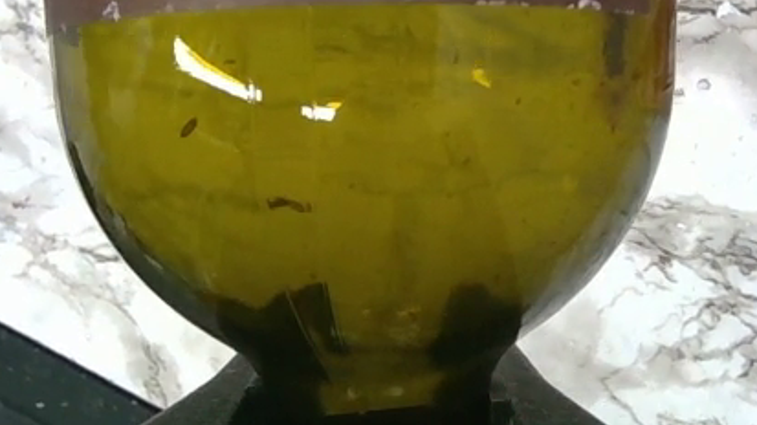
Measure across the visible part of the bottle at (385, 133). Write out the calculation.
Physical size ≈ 7.3 cm
Edges: (65, 133), (664, 133)
Size in the image = 664 − 65 = 599 px
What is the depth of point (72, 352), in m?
0.491
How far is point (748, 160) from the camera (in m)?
0.377
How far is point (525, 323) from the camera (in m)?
0.100
